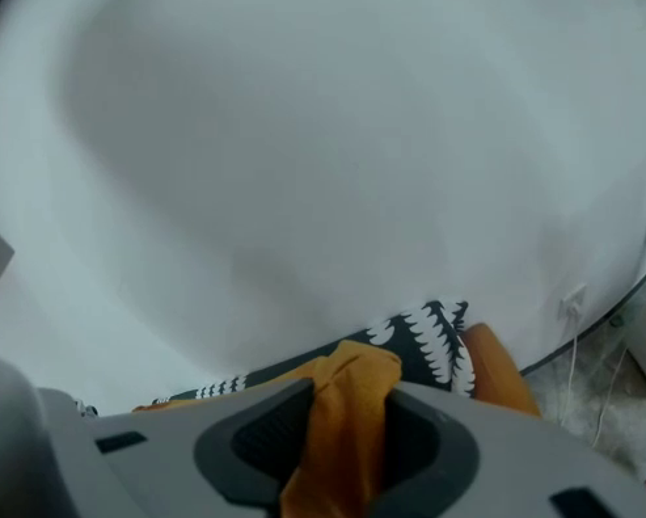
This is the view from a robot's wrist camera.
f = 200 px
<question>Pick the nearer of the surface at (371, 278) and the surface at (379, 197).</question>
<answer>The surface at (379, 197)</answer>
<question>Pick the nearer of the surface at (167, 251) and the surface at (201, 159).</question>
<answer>The surface at (201, 159)</answer>
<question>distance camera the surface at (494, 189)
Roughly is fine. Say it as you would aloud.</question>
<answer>Twenty centimetres</answer>
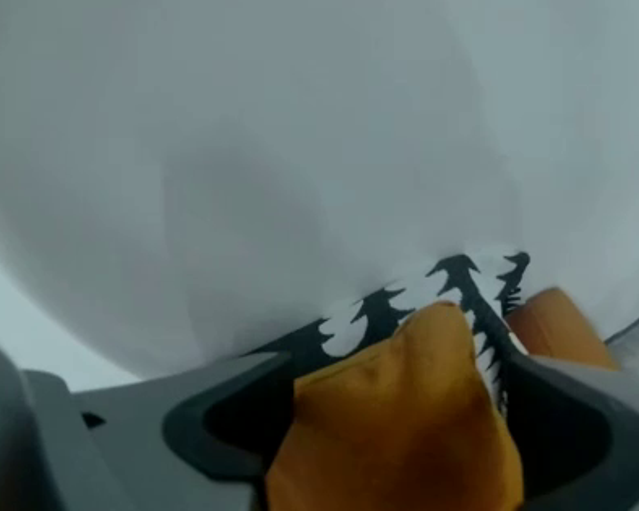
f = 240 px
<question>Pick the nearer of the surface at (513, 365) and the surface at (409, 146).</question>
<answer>The surface at (513, 365)</answer>
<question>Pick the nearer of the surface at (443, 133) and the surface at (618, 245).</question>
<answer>The surface at (443, 133)</answer>
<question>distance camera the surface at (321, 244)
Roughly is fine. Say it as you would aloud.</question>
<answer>Seventeen centimetres</answer>
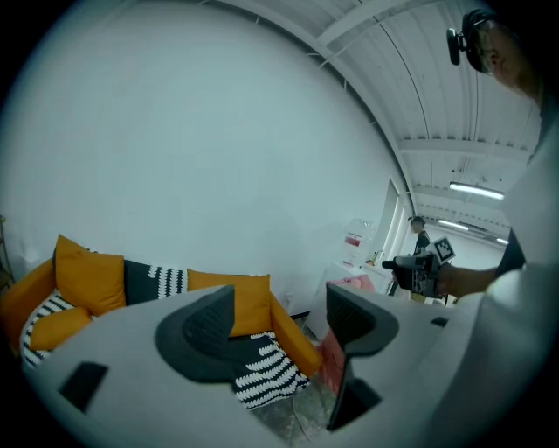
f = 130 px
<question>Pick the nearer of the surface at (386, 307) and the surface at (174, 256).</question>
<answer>The surface at (386, 307)</answer>
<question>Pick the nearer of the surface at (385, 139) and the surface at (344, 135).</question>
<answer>The surface at (344, 135)</answer>
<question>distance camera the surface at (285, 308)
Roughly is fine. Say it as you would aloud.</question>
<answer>One hundred nineteen centimetres</answer>
